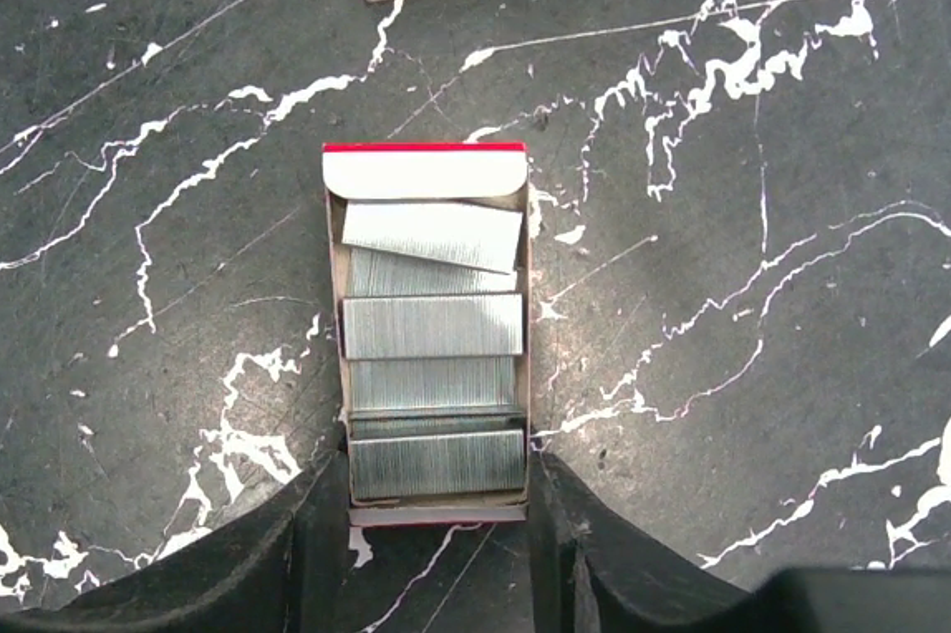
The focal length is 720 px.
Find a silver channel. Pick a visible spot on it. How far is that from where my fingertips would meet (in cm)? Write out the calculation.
Where the fingertips would meet: at (437, 467), depth ≈ 14.9 cm
Silver channel: at (471, 461), depth ≈ 14.5 cm
Forward = object depth - fingertip depth = 14.5 - 14.9 = -0.4 cm
Right of the fingertips ≈ 0.7 cm
Down from the fingertips ≈ -0.2 cm
Total distance = √(forward² + right² + down²) = √((-0.4)² + 0.7² + (-0.2)²) = 0.8 cm
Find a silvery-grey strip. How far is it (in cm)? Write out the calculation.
Pixel: (466, 325)
Edges: (343, 329), (522, 324)
Span in the image = √((522 - 343)² + (329 - 324)²) = 179 px
True span ≈ 3.4 cm
Distance from the camera = focal length × true span / span in the image = 720 × 3.4 / 179 = 13.7 cm
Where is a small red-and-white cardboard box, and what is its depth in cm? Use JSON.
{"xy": [383, 171], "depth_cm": 13.0}
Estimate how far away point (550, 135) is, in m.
0.144
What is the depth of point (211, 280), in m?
0.145
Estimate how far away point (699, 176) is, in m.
0.148
